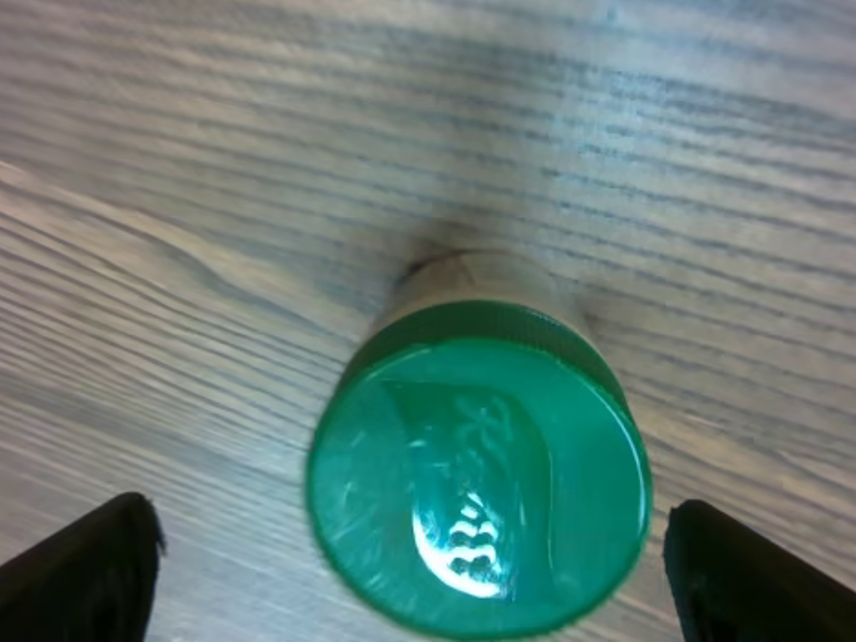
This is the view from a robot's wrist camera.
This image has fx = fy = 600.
Query: remaining fingertip advance to the green-lidded jar? Use centimetres.
Result: 1.5
Query: how far left-right is the green-lidded jar relative to the hand
Use centimetres. Positive means left.
Result: -1.0
